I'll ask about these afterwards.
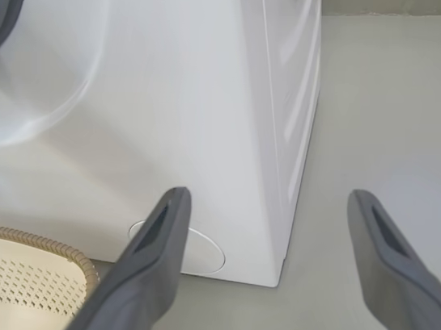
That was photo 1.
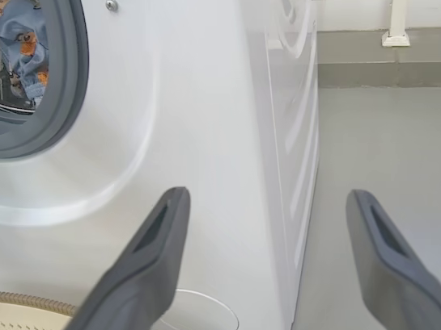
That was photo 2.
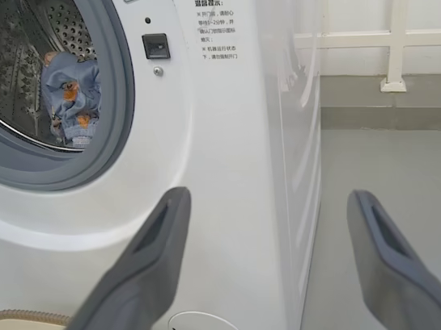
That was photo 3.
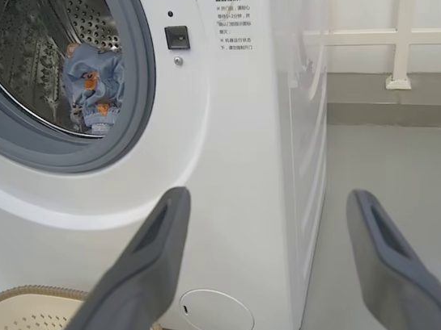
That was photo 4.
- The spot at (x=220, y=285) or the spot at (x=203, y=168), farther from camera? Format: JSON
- {"answer": "spot at (x=220, y=285)"}
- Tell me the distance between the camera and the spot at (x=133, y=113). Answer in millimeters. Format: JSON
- {"answer_mm": 422}
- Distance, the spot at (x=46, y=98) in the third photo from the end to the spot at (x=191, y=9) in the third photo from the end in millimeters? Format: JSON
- {"answer_mm": 170}
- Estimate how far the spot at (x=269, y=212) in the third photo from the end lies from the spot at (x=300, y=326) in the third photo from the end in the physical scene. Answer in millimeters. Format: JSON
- {"answer_mm": 252}
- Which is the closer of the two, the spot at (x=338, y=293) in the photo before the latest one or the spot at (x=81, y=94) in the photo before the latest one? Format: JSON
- {"answer": "spot at (x=81, y=94) in the photo before the latest one"}
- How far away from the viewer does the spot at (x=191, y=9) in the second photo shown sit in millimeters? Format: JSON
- {"answer_mm": 240}
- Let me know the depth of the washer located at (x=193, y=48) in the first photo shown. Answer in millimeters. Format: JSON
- {"answer_mm": 238}
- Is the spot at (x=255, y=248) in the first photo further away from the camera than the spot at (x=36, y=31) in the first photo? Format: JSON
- {"answer": true}
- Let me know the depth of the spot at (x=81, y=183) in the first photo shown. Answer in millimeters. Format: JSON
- {"answer_mm": 382}
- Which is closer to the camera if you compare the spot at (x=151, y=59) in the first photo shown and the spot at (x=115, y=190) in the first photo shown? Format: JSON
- {"answer": "spot at (x=151, y=59) in the first photo shown"}
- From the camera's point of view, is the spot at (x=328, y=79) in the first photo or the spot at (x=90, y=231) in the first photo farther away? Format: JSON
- {"answer": "spot at (x=328, y=79) in the first photo"}
